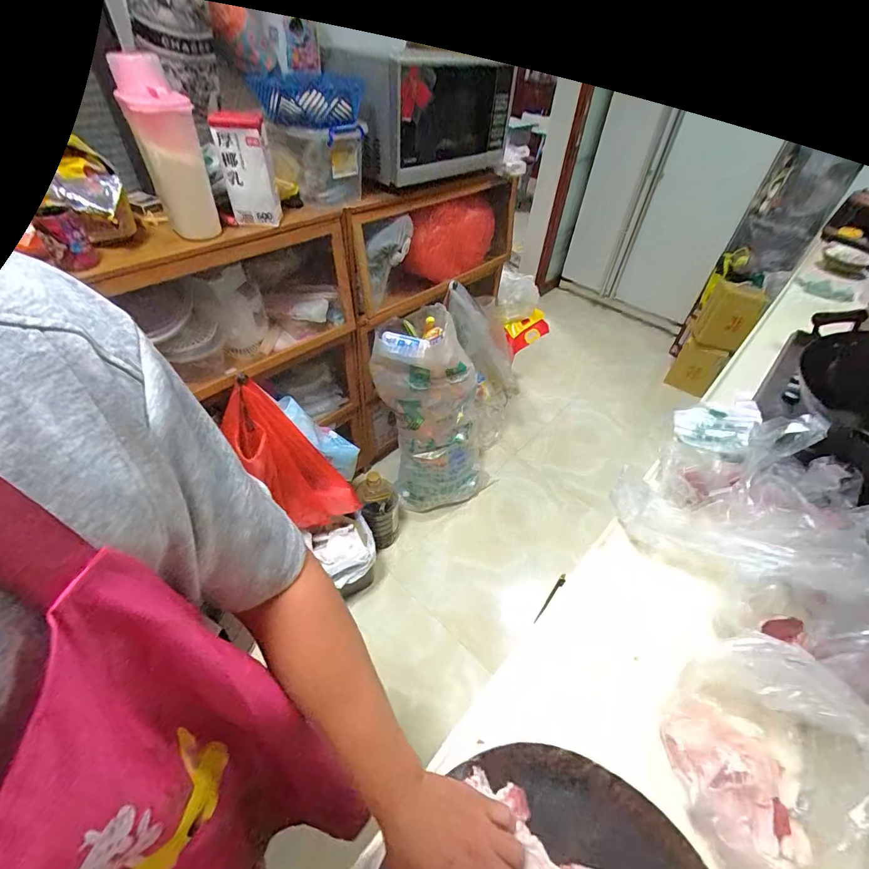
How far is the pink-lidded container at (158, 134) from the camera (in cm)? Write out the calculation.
Edges: (131, 51), (212, 239)
Physical span ≈ 38.5 cm
Span in pixels = √((212 - 131)² + (239 - 51)²) = 205 px
Focal length ≈ 410 px
Distance = focal length × physical span / span in pixels = 410 × 38.5 / 205 = 77.0 cm
